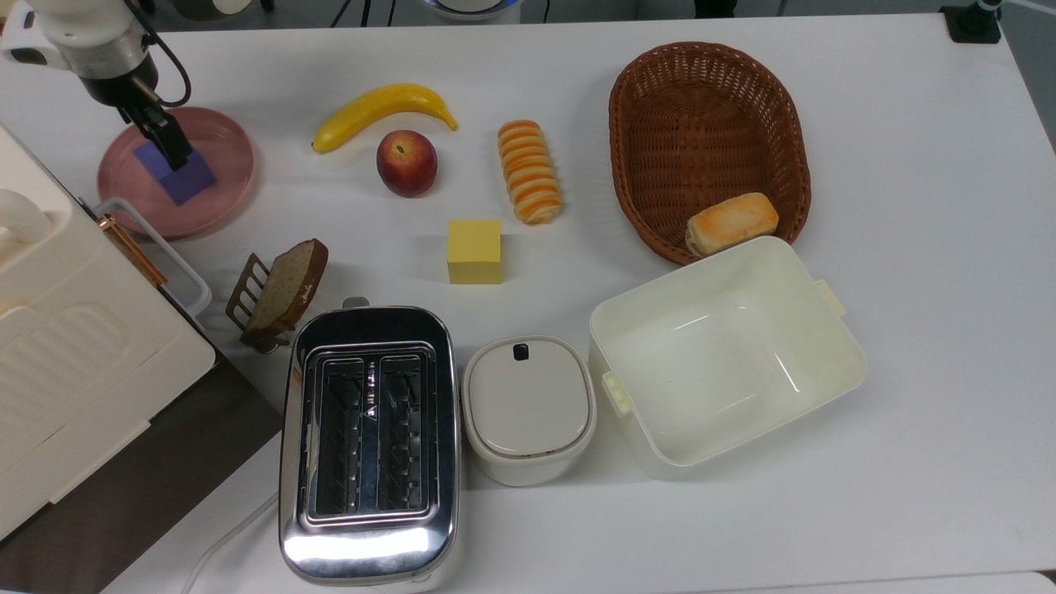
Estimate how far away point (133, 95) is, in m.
0.780
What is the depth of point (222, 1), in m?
0.675
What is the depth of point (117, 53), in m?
0.718
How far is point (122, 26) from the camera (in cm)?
70.5
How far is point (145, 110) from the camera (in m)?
0.806
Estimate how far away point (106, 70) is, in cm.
72.8
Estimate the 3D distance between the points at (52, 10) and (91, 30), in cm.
3.8
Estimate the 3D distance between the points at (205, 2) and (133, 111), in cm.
21.8
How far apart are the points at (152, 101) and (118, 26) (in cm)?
11.6
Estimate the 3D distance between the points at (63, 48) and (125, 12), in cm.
6.6
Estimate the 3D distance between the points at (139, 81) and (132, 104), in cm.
3.0
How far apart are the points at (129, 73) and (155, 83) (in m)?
0.034
